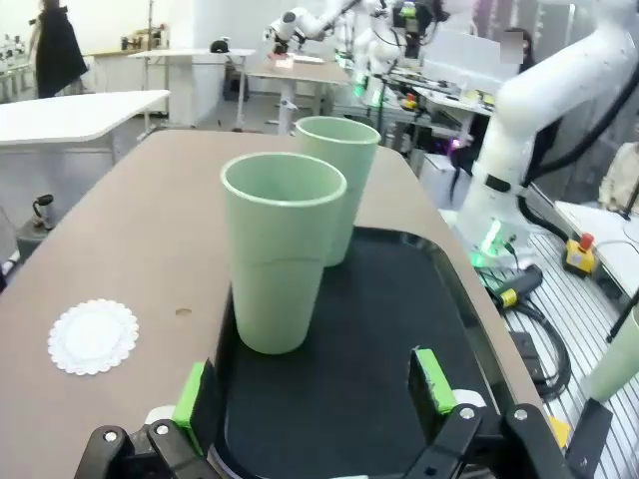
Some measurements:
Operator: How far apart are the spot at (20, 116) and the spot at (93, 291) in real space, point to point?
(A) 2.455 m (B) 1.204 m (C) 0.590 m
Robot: (B)
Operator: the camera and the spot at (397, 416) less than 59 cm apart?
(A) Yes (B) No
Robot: (A)
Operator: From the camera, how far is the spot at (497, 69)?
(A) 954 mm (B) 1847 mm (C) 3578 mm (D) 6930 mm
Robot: (B)
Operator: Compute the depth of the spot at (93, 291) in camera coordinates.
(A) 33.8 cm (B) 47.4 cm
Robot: (A)
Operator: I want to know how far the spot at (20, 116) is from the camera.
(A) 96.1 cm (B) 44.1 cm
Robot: (A)
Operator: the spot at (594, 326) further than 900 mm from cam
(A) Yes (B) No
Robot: (B)
